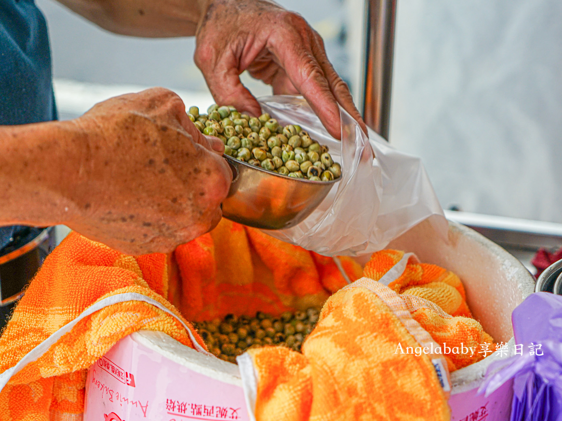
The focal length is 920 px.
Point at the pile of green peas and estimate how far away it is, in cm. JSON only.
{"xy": [267, 144], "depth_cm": 68.5}
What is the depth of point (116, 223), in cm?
54.0
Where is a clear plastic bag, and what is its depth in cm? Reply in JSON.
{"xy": [360, 188], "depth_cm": 69.2}
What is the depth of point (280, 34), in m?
0.73
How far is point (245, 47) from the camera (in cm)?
76.0
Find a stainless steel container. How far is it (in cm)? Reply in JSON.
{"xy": [270, 197], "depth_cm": 64.3}
